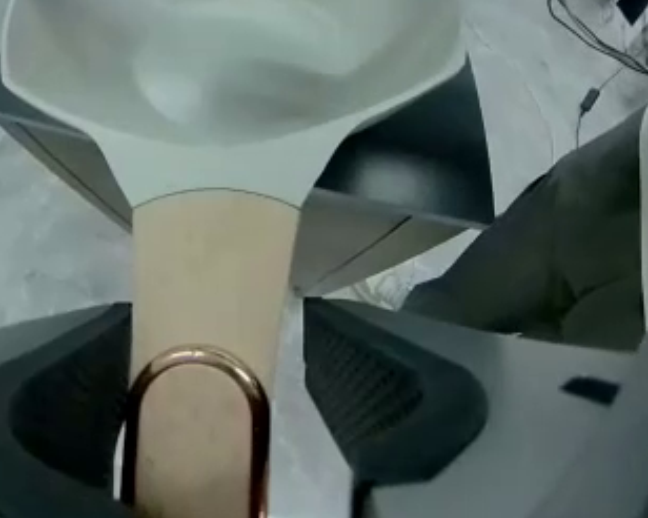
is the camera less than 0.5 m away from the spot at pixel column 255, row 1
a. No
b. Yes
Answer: b.
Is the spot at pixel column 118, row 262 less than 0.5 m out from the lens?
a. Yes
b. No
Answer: b.
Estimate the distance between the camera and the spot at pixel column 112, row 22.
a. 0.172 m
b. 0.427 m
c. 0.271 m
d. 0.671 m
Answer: a.
